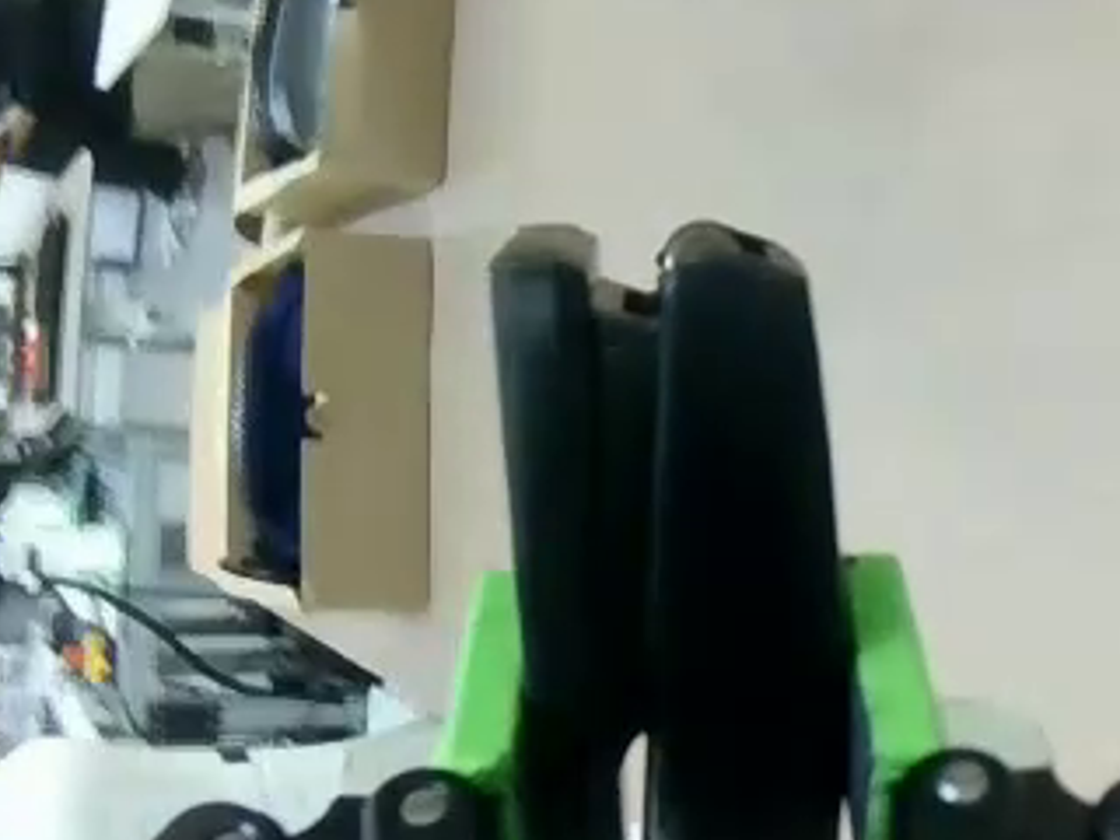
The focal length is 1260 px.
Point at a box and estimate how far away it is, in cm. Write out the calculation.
Location: (362, 544)
Endpoints: (308, 611), (312, 236)
Span in pixels = sqrt((312 - 308)^2 + (611 - 236)^2) = 375 px
True span: about 23.0 cm
Depth = focal length * true span / span in pixels = 1260 * 23.0 / 375 = 77.3 cm
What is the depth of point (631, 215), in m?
0.61
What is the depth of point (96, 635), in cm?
253.0
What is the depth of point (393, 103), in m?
0.78
